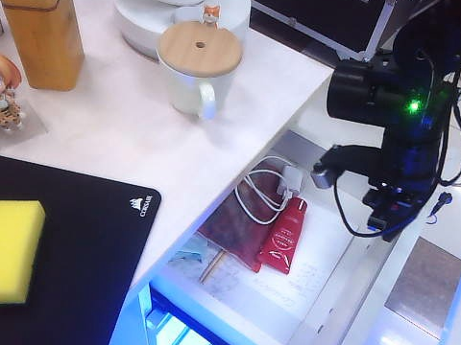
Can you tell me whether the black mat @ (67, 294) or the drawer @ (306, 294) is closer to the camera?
black mat
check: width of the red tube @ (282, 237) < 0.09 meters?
yes
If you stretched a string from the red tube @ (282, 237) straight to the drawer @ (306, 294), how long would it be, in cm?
9.2
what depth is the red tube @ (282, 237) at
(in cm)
66.0
